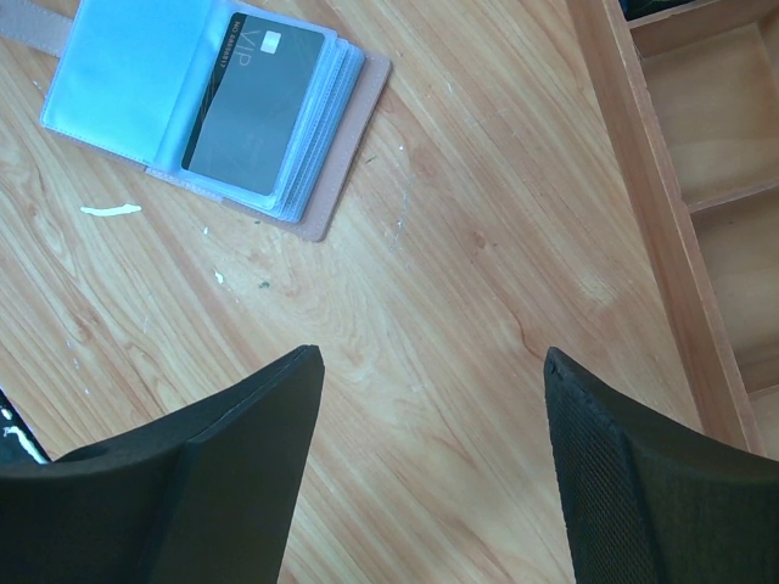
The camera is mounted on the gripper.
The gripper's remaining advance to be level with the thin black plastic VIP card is 15 cm.
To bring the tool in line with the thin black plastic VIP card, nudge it left.
